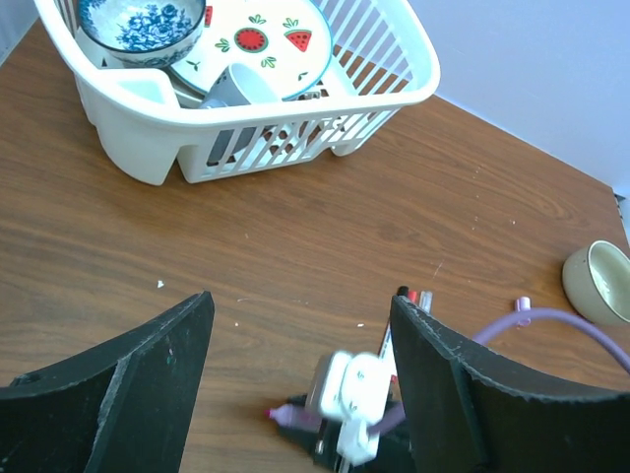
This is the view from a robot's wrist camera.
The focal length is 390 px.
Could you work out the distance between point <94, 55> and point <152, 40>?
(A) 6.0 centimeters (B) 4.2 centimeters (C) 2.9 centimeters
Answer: A
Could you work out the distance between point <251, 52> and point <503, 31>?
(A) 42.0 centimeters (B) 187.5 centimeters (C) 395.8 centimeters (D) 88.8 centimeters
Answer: A
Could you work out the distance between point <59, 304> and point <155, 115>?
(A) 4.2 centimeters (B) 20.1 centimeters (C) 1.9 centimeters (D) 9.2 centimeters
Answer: B
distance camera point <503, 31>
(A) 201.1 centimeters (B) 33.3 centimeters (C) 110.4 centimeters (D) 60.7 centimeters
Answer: D
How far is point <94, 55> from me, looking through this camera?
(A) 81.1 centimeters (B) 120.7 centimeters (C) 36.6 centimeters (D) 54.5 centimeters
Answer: C
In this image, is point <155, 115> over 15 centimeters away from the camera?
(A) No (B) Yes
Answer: B
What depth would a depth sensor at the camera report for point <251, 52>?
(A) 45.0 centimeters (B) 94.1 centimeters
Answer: A
